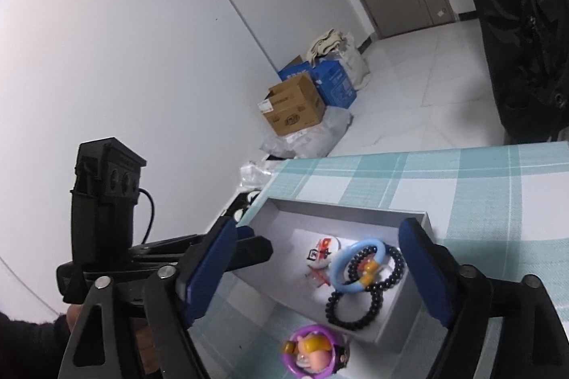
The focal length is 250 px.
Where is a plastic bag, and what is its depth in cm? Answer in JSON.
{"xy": [315, 141], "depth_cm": 113.9}
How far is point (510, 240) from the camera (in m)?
0.153
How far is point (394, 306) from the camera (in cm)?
11.9
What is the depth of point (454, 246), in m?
0.183
